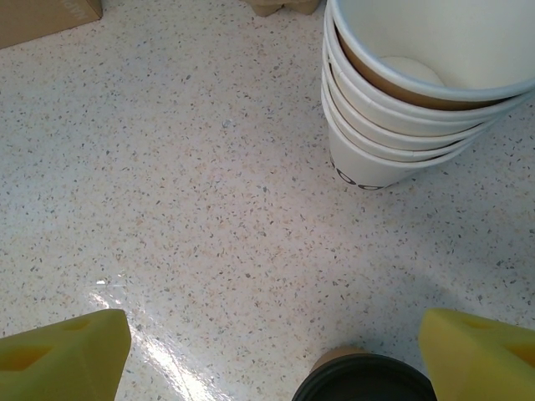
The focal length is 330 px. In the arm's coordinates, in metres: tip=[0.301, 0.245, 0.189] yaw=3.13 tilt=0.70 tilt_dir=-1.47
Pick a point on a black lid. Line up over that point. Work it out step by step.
Black lid: pixel (359, 376)
Spot straight below the gripper: (292, 296)
Error right in the image ~ 0.035 m
Error up in the image ~ -0.035 m
Image right, in the arm's axes = (cos(yaw), sin(yaw)) = (cos(3.13), sin(3.13)) = (-1.000, 0.012)
Image up, in the arm's axes = (-sin(yaw), cos(yaw)) = (-0.012, -1.000)
Move = error right * image right + error up * image up = 0.035 * (-1.000, 0.012) + (-0.035) * (-0.012, -1.000) = (-0.035, 0.035) m
New position = tip + move = (0.301, 0.245) + (-0.035, 0.035) = (0.266, 0.280) m
Distance to move = sqrt((-0.035)**2 + 0.035**2) = 0.049 m
Lined up before the move (within 0.02 m)? 0.049 >= 0.02, so no
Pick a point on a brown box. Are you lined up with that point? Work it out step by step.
Brown box: pixel (27, 20)
Spot straight below the gripper: (292, 296)
Error right in the image ~ -0.253 m
Error up in the image ~ 0.261 m
Image right, in the arm's axes = (cos(yaw), sin(yaw)) = (cos(3.13), sin(3.13)) = (-1.000, 0.012)
Image up, in the arm's axes = (-sin(yaw), cos(yaw)) = (-0.012, -1.000)
Move = error right * image right + error up * image up = -0.253 * (-1.000, 0.012) + 0.261 * (-0.012, -1.000) = (0.250, -0.264) m
New position = tip + move = (0.301, 0.245) + (0.250, -0.264) = (0.551, -0.019) m
Distance to move = sqrt(0.250**2 + (-0.264)**2) = 0.364 m
Lined up (within 0.02 m)? 0.364 >= 0.02, so no
